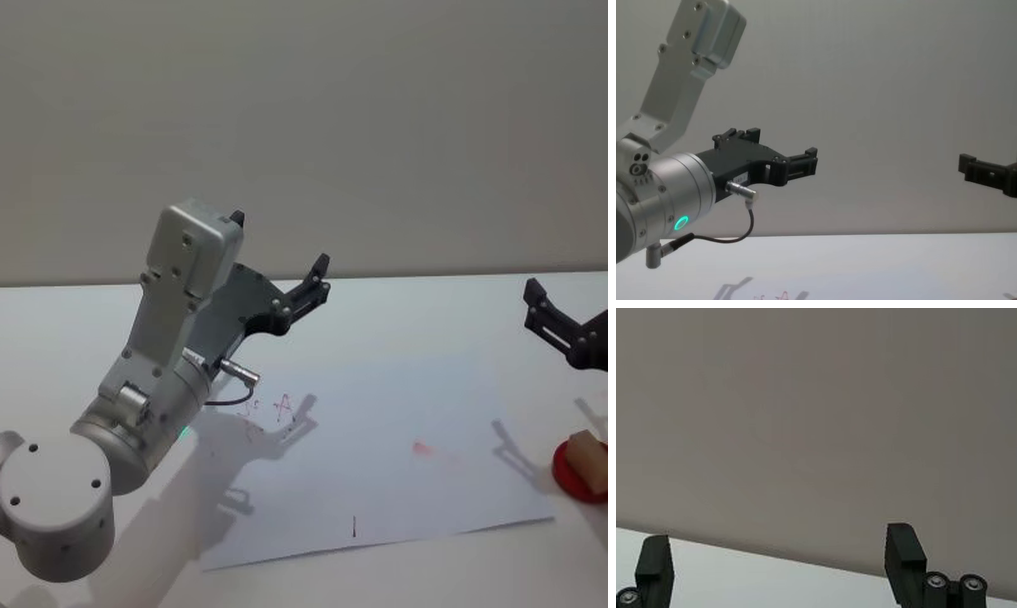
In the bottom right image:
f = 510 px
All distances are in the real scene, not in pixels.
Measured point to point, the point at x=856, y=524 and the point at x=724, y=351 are 0.184 meters apart.
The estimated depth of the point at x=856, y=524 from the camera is 0.449 meters.
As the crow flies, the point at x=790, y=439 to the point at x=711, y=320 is 0.116 meters.
